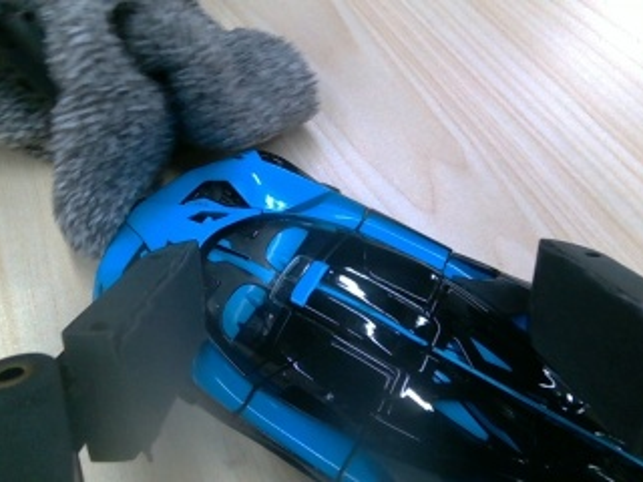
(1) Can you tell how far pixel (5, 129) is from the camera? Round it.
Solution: approximately 14 centimeters
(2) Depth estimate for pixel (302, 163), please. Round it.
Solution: approximately 16 centimeters
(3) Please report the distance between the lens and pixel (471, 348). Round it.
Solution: approximately 9 centimeters
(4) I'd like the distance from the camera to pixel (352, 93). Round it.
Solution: approximately 17 centimeters
